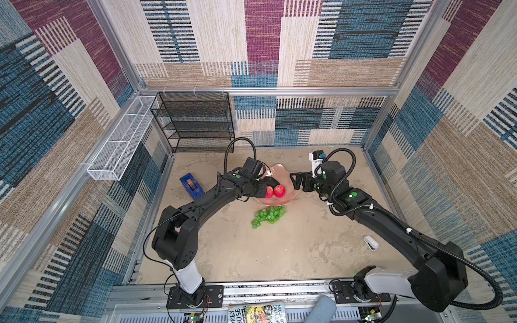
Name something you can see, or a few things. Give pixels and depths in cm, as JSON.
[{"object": "green grape bunch", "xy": [271, 214], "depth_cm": 90.0}, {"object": "grey padded cylinder", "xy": [324, 309], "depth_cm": 69.6}]
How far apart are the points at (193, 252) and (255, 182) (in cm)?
34.2
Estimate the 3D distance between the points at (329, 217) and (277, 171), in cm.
33.4
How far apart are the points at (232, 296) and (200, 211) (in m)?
0.46
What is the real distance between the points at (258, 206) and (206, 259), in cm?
31.3
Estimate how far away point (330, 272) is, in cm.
80.4
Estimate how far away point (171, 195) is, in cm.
103.2
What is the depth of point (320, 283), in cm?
78.9
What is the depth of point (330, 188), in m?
0.64
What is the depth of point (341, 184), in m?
0.59
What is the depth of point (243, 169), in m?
0.70
